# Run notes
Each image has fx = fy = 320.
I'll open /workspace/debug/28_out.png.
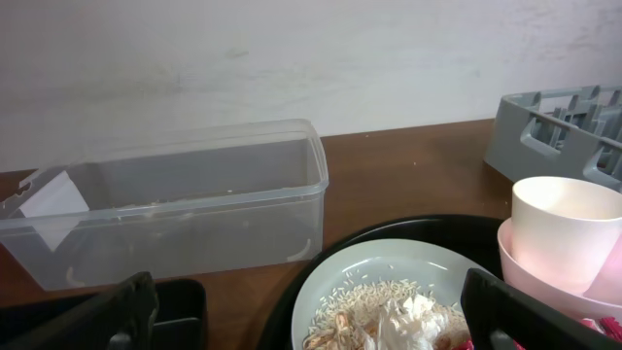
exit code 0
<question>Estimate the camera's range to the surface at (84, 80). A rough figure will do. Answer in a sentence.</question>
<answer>Seen from the camera, the surface at (84, 80) lies at a depth of 521 millimeters.</answer>
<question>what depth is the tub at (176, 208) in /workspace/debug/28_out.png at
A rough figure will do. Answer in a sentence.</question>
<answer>The tub at (176, 208) in /workspace/debug/28_out.png appears at a camera distance of 273 millimeters.</answer>
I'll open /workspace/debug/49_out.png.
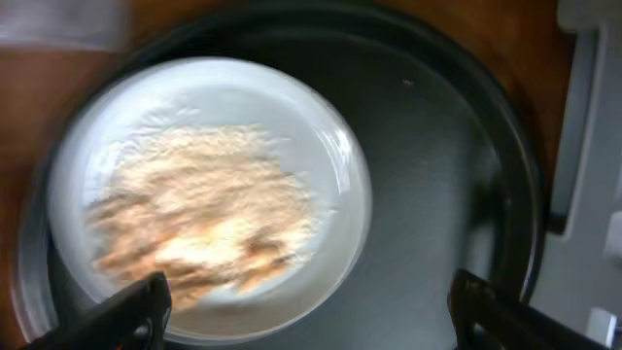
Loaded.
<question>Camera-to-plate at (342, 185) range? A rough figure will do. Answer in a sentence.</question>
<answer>Seen from the camera, the plate at (342, 185) lies at a depth of 222 millimeters.</answer>
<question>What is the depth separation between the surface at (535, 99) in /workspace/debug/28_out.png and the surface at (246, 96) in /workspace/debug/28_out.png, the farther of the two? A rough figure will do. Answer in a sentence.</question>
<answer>Along the optical axis, the surface at (246, 96) in /workspace/debug/28_out.png lies beyond the surface at (535, 99) in /workspace/debug/28_out.png by 100 millimeters.</answer>
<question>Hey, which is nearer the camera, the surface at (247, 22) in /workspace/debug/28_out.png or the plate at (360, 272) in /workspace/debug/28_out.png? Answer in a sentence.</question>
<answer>The surface at (247, 22) in /workspace/debug/28_out.png and the plate at (360, 272) in /workspace/debug/28_out.png differ in depth, and the closer of them is the plate at (360, 272) in /workspace/debug/28_out.png.</answer>
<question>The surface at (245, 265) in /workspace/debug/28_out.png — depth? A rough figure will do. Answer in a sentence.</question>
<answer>Along the camera's viewing axis, the surface at (245, 265) in /workspace/debug/28_out.png is 330 millimeters out.</answer>
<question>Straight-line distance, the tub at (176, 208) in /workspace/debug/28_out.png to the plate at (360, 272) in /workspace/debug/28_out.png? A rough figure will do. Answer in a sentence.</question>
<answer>The 3D distance between the tub at (176, 208) in /workspace/debug/28_out.png and the plate at (360, 272) in /workspace/debug/28_out.png comes to 181 millimeters.</answer>
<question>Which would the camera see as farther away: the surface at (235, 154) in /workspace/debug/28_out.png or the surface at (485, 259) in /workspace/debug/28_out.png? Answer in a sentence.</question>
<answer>Of the surface at (235, 154) in /workspace/debug/28_out.png and the surface at (485, 259) in /workspace/debug/28_out.png, the one farther from the camera is the surface at (235, 154) in /workspace/debug/28_out.png.</answer>
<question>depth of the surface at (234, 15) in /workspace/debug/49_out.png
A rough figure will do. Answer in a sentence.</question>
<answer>The surface at (234, 15) in /workspace/debug/49_out.png lies at roughly 187 millimeters from the camera.</answer>
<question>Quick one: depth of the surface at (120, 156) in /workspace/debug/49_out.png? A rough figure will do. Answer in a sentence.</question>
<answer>From the look of it, the surface at (120, 156) in /workspace/debug/49_out.png is 197 millimeters from the camera.</answer>
